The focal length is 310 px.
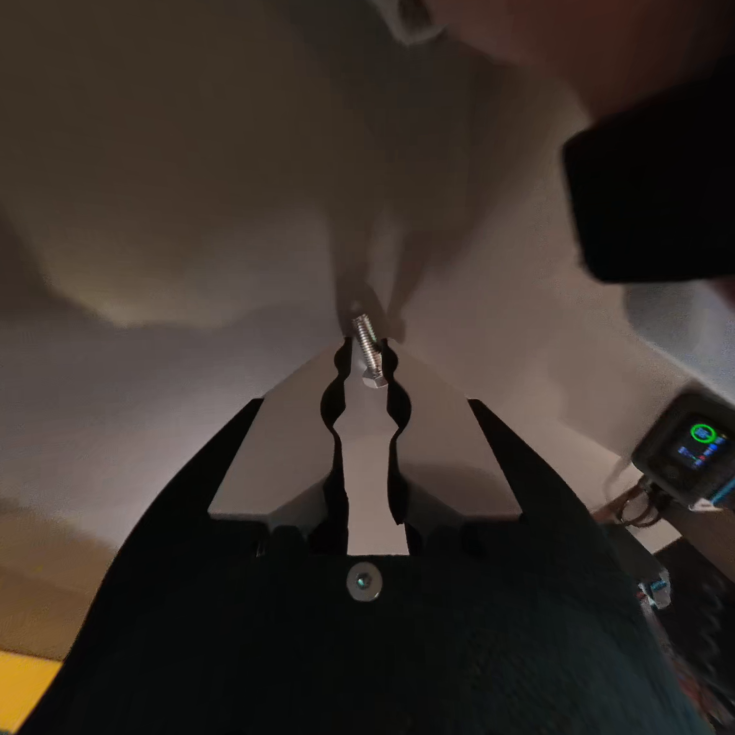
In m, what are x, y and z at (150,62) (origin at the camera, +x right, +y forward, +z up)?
(-0.068, 0.097, 0.096)

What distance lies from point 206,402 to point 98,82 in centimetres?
12.3

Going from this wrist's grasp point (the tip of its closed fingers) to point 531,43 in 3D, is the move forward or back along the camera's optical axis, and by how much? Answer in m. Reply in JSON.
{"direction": "back", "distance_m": 0.100}

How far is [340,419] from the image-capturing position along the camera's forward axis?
18.0 centimetres

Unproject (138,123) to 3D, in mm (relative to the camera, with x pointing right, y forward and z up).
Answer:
(-76, 103, 81)

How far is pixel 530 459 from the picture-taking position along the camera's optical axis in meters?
0.076

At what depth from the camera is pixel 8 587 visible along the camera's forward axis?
18.6cm

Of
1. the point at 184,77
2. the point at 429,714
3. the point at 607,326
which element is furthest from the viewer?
the point at 607,326

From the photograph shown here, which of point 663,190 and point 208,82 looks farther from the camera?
point 208,82

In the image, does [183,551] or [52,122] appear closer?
[183,551]

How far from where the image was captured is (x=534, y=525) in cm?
6.2

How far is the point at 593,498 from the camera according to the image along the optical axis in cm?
28.5

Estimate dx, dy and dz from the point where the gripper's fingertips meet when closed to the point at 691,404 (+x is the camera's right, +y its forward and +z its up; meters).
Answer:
(0.239, 0.074, -0.040)

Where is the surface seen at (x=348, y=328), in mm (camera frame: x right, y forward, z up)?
(-9, 154, 20)

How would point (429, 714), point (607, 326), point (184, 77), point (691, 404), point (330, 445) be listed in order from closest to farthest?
1. point (429, 714)
2. point (330, 445)
3. point (184, 77)
4. point (607, 326)
5. point (691, 404)

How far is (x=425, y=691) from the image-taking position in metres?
0.040

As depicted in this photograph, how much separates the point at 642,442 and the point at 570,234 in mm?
207

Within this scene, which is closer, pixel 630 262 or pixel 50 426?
pixel 630 262

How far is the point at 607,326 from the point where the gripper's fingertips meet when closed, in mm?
152

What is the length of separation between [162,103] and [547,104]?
144 millimetres

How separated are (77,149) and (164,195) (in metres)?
0.026

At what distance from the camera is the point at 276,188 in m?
0.120

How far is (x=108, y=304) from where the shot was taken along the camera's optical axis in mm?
126

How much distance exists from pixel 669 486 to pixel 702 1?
1.000ft

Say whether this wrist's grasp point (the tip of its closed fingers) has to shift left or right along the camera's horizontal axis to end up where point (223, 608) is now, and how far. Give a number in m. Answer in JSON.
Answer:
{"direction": "left", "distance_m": 0.022}

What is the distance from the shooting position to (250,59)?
0.332ft

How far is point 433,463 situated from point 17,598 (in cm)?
28.8
